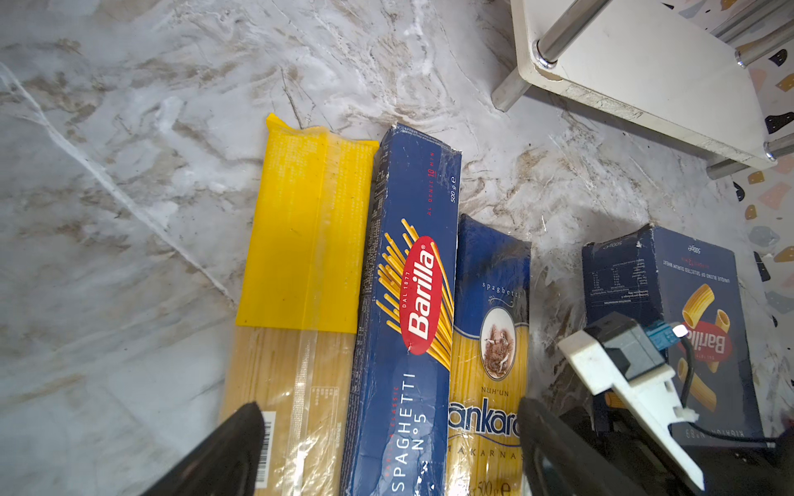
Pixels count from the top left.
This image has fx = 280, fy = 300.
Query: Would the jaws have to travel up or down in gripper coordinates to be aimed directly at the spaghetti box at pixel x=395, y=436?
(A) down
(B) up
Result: A
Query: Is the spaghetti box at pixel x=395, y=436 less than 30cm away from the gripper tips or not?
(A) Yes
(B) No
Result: A
